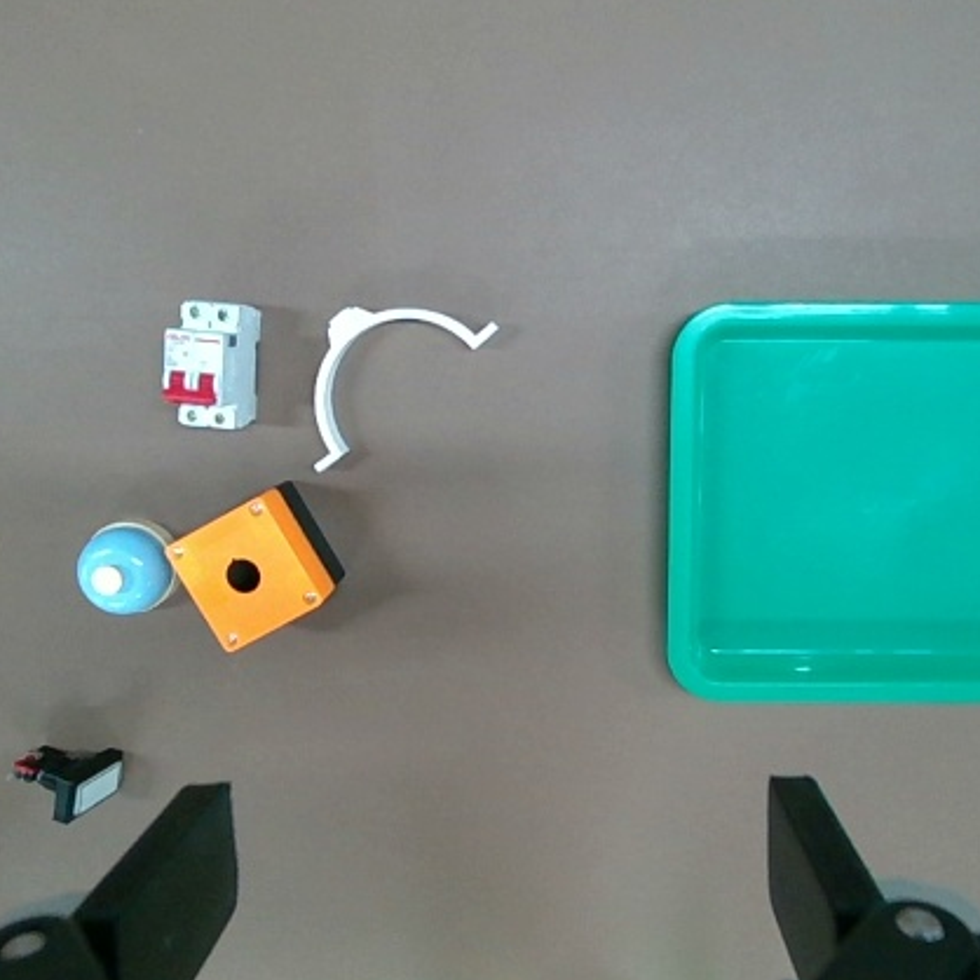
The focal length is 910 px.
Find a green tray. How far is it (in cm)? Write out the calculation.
Location: (927, 498)
Opposite edges: (933, 305), (933, 699)
Size in the image = 699 - 305 = 394 px
True size: about 26.0 cm
Depth = focal length * true size / size in the image = 910 * 26.0 / 394 = 60.1 cm
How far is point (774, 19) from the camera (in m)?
0.560
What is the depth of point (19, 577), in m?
0.630
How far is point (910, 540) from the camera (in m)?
0.613
